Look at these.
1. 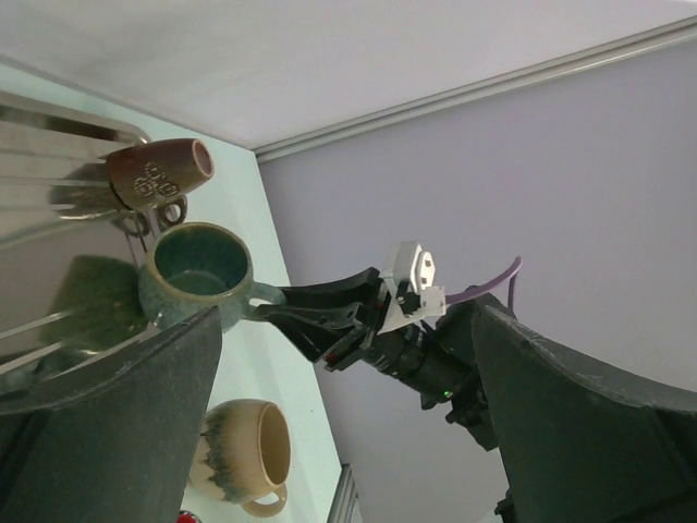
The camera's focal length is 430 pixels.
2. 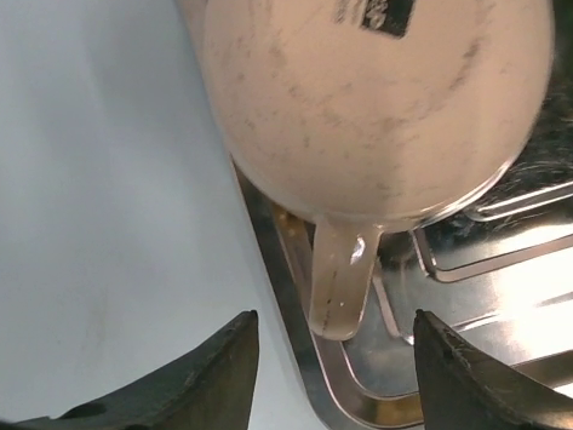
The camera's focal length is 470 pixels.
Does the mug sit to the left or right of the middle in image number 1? Left.
